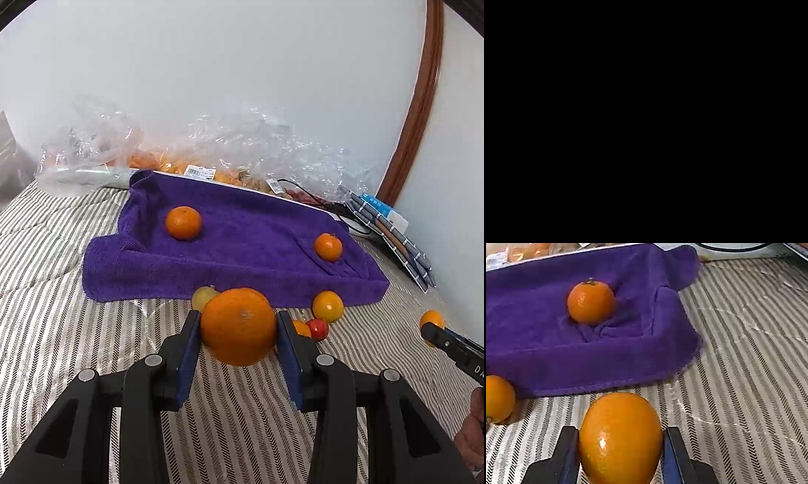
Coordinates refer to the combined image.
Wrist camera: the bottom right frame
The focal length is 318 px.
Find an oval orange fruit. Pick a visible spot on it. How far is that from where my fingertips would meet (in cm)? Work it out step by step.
Where the fingertips would meet: pixel (623, 442), depth ~ 12.9 cm
Oval orange fruit: pixel (621, 448), depth ~ 10.2 cm
Ahead = object depth - fingertip depth = 10.2 - 12.9 = -2.7 cm
Right of the fingertips ~ -0.1 cm
Down from the fingertips ~ -0.5 cm
Distance = sqrt(ahead**2 + right**2 + down**2) = sqrt((-2.7)**2 + (-0.1)**2 + (-0.5)**2) = 2.7 cm
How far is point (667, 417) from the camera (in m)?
0.20
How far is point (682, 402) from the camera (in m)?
0.20
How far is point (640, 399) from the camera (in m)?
0.12
